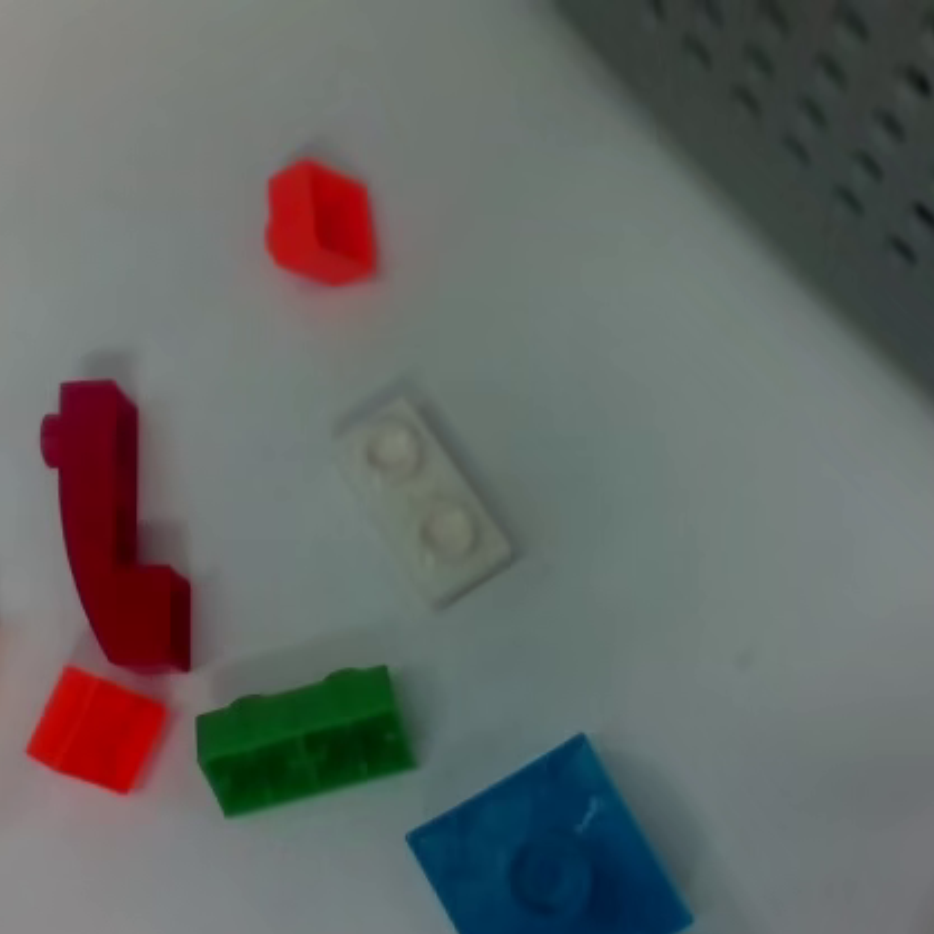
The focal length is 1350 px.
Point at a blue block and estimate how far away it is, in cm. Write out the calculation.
Position in the image: (543, 872)
Edges: (458, 930), (637, 828)
Size in pixels = √((637 − 458)² + (930 − 828)²) = 206 px
Physical size ≈ 3.1 cm
Depth = focal length × physical size ÷ size in pixels = 1350 × 3.1 ÷ 206 = 20.3 cm
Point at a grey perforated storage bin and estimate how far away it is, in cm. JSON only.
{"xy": [897, 139], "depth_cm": 16.8}
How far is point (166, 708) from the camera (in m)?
0.222
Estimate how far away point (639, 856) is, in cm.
20.2
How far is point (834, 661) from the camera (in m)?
0.215
